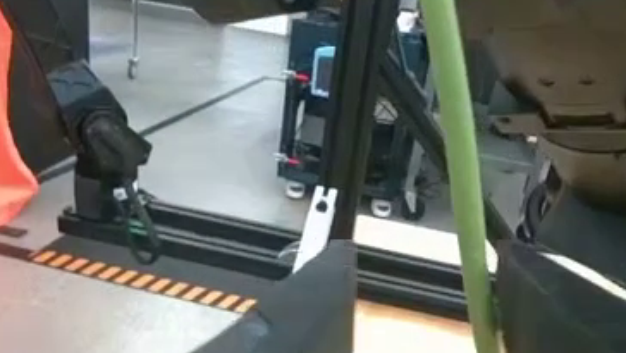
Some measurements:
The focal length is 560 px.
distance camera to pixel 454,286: 54 cm
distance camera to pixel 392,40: 45 cm
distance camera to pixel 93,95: 52 cm
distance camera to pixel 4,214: 222 cm
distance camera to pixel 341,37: 45 cm
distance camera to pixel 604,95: 13 cm
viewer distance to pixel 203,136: 329 cm
